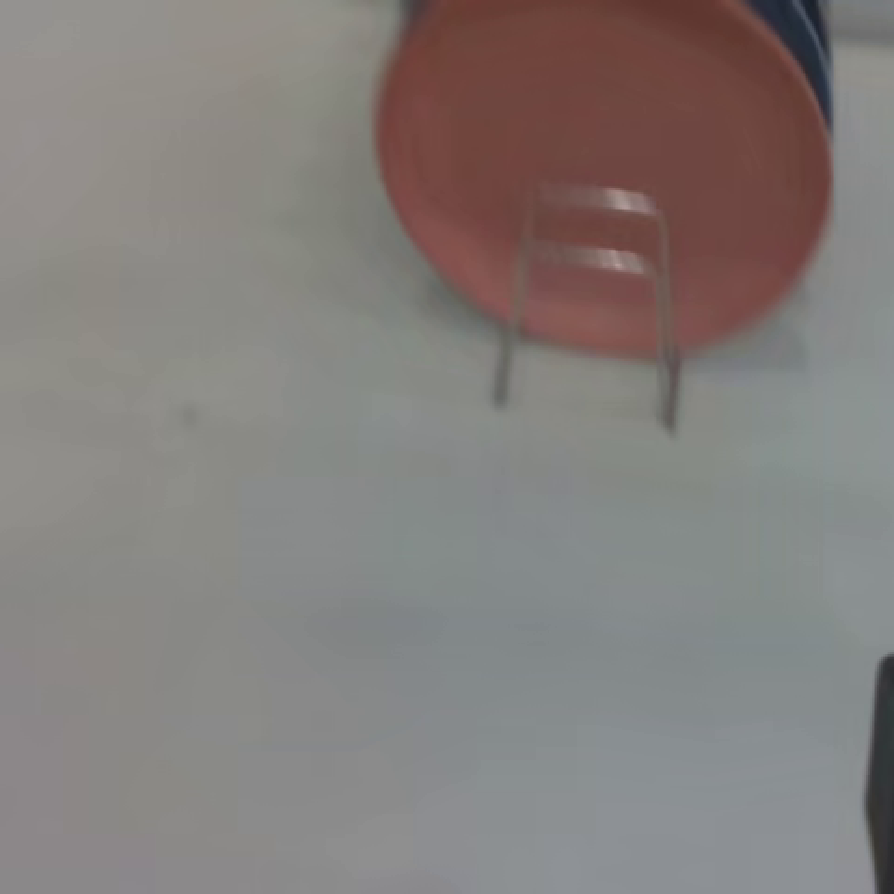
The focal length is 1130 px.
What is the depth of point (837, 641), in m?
0.493
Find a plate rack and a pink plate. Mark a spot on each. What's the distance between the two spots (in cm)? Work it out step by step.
Plate rack: pixel (596, 259), depth ~ 55.4 cm
Pink plate: pixel (606, 131), depth ~ 50.7 cm
Gap in the image plane ~ 4.9 cm
Depth gap = 55.4 - 50.7 = 4.7 cm
Total distance = sqrt(gap in the image plane**2 + depth gap**2) = sqrt(4.9**2 + 4.7**2) = 6.8 cm
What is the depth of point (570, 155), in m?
0.518
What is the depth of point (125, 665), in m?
0.477
